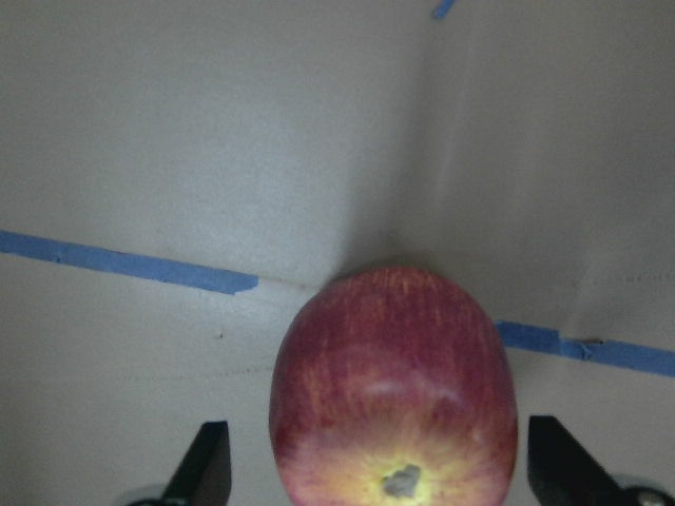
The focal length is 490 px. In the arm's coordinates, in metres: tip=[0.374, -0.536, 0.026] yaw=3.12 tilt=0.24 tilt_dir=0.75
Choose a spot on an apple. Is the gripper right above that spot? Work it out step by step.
Apple: pixel (392, 400)
Where the gripper would land: (384, 378)
Offset right in the picture ≈ 0.007 m
Offset up in the picture ≈ 0.032 m (measured in the arm's xy plane; from this camera angle, the point appears below the landing spot)
Picture right, in the arm's axes = (cos(yaw), sin(yaw)) = (cos(3.12), sin(3.12)) = (-1.000, 0.022)
Picture up, in the arm's axes = (-sin(yaw), cos(yaw)) = (-0.022, -1.000)
Move = offset right · picture right + offset up · picture up = 0.007 · (-1.000, 0.022) + 0.032 · (-0.022, -1.000) = (-0.008, -0.032) m
Goal = tip + move = (0.374, -0.536) + (-0.008, -0.032) = (0.366, -0.568) m
Length of the move = √((-0.008)² + (-0.032)²) = 0.033 m
Lined up (within 0.02 m)? 0.033 ≥ 0.02, so no
